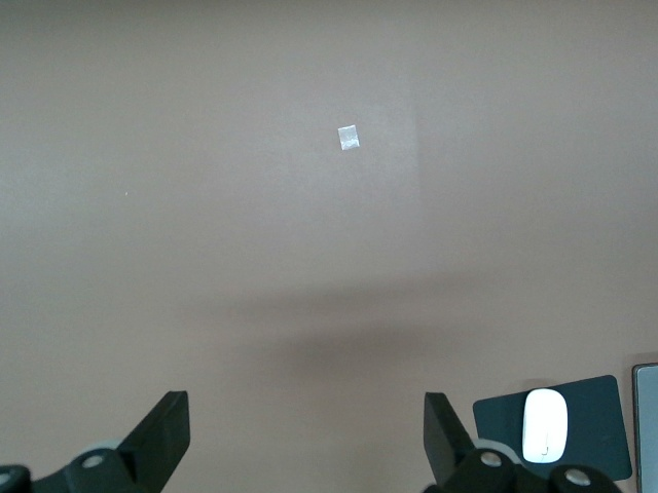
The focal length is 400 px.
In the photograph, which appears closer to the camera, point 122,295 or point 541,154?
point 541,154

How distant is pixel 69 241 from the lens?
0.58 m

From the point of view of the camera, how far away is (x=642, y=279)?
0.54m

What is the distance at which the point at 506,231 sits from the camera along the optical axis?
0.55 meters

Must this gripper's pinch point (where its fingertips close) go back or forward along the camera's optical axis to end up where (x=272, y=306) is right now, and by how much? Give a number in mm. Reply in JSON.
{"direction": "forward", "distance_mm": 410}

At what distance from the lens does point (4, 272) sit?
590 mm

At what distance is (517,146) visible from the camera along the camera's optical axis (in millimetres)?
531

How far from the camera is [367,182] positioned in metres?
0.55

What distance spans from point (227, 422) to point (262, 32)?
561mm

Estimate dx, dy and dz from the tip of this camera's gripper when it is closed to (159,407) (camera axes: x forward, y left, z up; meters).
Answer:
(-0.028, 0.049, 0.008)

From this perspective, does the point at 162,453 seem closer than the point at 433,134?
Yes

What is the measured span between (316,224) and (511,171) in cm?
27.5

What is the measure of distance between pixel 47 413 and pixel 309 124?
595mm

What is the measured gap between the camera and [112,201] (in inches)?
22.42

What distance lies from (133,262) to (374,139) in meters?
0.39

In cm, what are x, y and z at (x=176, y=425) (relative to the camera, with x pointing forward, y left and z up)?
(13.9, 5.5, -6.2)

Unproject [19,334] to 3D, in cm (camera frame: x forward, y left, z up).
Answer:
(60.0, 47.6, -12.7)

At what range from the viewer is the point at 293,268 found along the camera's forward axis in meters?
0.57

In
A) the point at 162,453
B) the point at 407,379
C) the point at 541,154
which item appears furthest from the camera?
the point at 407,379

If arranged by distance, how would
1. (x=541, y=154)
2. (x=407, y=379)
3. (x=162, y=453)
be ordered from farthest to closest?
(x=407, y=379)
(x=541, y=154)
(x=162, y=453)

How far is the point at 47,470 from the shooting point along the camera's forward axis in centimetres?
62.2

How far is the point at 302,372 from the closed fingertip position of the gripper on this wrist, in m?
0.44

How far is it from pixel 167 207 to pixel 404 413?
45.5cm

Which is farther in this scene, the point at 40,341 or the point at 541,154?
the point at 40,341

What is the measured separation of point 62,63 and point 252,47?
0.27 meters

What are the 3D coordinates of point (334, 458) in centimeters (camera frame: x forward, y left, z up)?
(59.6, -0.4, -31.2)

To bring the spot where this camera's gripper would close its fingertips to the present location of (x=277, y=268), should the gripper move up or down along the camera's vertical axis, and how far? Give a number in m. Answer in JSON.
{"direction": "up", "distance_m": 0.037}
